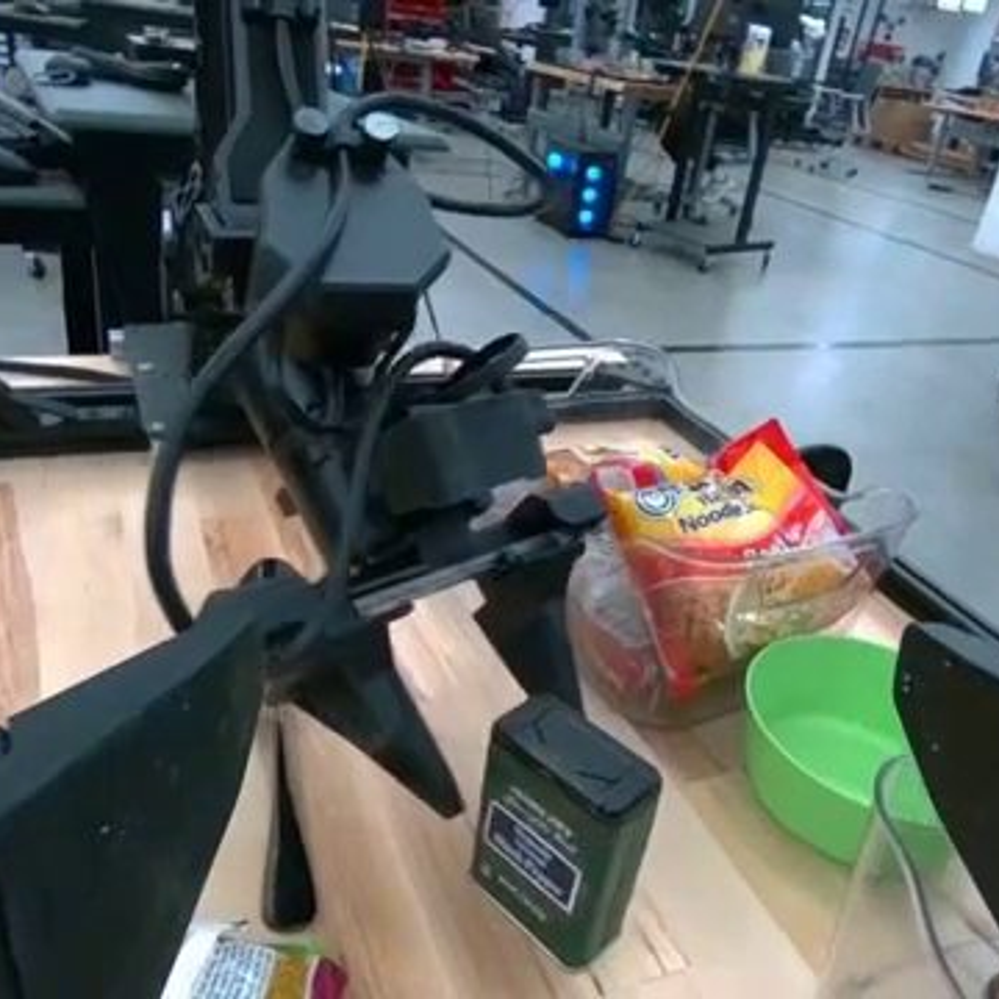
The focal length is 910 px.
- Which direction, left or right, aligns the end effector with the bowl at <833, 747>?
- To grasp the bowl at <833, 747>, the jaws have to slide right.
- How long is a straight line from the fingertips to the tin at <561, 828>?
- Measured from the fingertips, the tin at <561, 828> is 217 mm away.
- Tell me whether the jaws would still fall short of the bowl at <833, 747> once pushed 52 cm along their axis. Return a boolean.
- False
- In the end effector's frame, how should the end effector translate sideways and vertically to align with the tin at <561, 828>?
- The in-plane displacement from the gripper axis to the tin at <561, 828> amounts to 9 mm right and 155 mm down.
